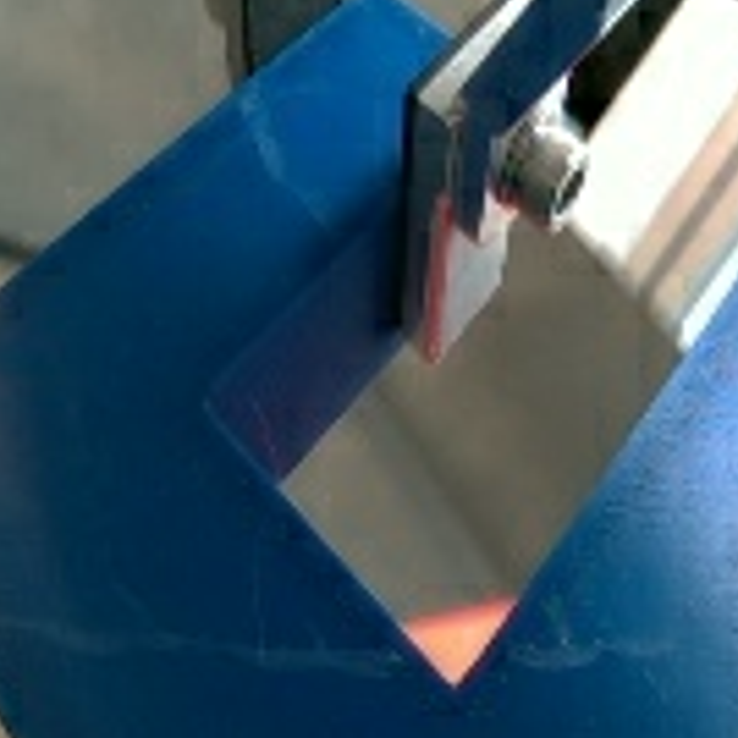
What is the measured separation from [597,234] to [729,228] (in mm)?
80

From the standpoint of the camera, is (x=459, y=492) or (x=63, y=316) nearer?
(x=63, y=316)

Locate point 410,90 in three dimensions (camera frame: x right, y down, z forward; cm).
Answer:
(0.5, -2.7, 11.2)

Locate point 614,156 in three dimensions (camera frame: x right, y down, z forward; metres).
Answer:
(0.162, -0.105, 0.584)

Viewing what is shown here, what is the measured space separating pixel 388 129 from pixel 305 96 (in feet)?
0.04

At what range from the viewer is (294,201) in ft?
0.40

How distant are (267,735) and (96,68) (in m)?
0.39

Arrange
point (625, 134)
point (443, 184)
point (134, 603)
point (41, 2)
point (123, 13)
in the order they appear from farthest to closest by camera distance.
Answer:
point (625, 134) → point (123, 13) → point (41, 2) → point (443, 184) → point (134, 603)

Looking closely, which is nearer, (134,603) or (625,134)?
(134,603)

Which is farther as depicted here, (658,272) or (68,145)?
(658,272)

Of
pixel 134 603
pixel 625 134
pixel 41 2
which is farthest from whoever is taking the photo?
pixel 625 134

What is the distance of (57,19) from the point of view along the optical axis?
0.41m

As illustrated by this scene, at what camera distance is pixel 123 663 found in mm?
91

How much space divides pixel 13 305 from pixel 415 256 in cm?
5.5

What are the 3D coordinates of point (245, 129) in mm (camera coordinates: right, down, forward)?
(-18, -27, 128)

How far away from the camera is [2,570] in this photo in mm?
95

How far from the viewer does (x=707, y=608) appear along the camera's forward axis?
0.10m

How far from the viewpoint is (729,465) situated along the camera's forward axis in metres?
0.10

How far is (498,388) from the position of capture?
1.754 feet

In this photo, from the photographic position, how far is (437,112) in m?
0.11

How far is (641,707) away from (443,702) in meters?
0.02

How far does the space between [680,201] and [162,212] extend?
0.50 metres

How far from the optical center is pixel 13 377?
0.11m
